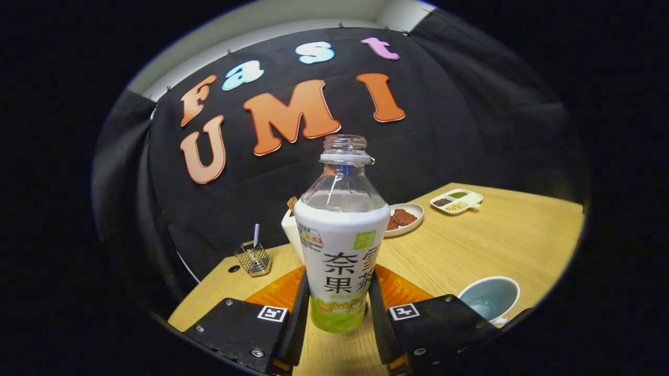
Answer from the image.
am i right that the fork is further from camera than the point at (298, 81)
I can't tell, because I don't see any fork.

Camera distance of the point at (262, 80)?
552 millimeters

Give a pixel on the divided white tray, and its distance along the optical axis in millimeters.
(456, 201), 466 millimeters

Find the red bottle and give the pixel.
There isn't a red bottle in this view.

How far off is the point at (333, 83) from whoever took this picture?
590 millimeters

Do you see a bottle anywhere?
Yes

Verify: the table at (470, 250) has smaller depth from the camera than the point at (378, 187).
Yes

Does this frame include the white container?
Yes

